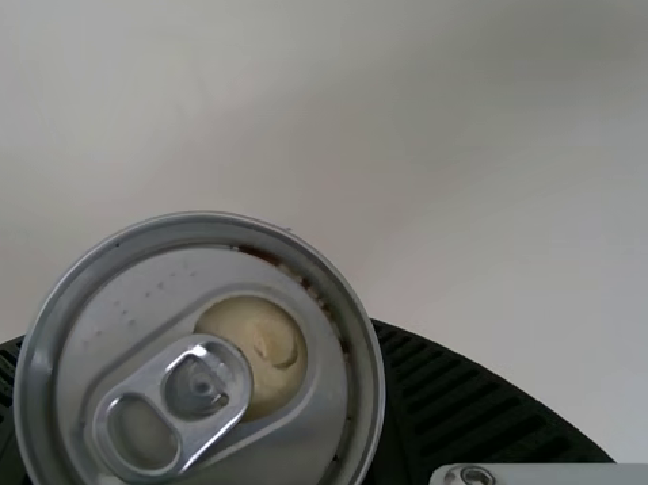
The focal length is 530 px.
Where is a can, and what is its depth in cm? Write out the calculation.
Location: (201, 393)
Edge pixels: (24, 342), (373, 452)
Span in pixels = √((373 - 24)² + (452 - 342)²) = 366 px
Real span ≈ 6.0 cm
Distance from the camera = focal length · real span / span in pixels = 530 · 6.0 / 366 = 8.7 cm
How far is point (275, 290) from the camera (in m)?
0.092
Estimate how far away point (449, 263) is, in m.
0.282
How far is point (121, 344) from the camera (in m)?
0.090
